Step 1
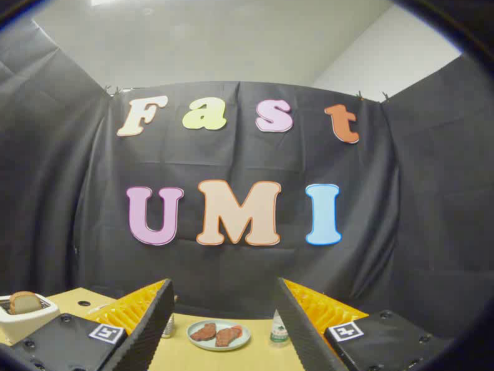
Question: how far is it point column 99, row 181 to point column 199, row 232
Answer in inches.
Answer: 27.0 inches

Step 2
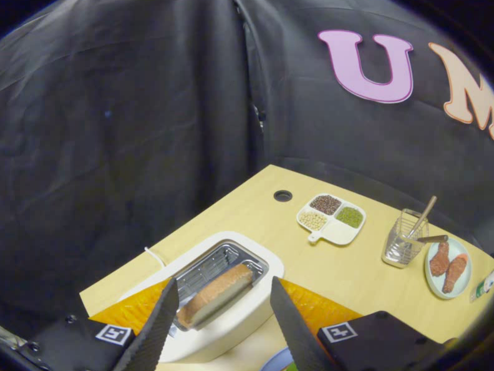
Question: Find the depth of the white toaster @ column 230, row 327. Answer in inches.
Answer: 5.8 inches

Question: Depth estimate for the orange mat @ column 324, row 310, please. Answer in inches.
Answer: 3.3 inches

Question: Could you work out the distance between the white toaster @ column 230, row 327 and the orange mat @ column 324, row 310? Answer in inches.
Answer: 4.5 inches

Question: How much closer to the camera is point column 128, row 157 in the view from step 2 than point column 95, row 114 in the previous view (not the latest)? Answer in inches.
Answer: 20.5 inches

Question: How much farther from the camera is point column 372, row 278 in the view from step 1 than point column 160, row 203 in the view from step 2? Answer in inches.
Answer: 4.8 inches

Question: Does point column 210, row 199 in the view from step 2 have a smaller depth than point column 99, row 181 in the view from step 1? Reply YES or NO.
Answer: YES

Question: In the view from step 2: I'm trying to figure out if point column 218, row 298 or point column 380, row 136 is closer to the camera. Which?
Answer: point column 218, row 298

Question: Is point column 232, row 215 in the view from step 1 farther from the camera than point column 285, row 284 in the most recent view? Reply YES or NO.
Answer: YES

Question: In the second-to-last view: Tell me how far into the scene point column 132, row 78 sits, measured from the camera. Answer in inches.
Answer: 71.2 inches

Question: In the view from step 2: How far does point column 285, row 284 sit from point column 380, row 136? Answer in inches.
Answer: 26.4 inches

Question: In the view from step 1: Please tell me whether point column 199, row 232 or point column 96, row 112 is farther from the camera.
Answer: point column 96, row 112

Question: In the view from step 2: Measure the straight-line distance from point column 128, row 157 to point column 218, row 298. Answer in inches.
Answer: 20.0 inches

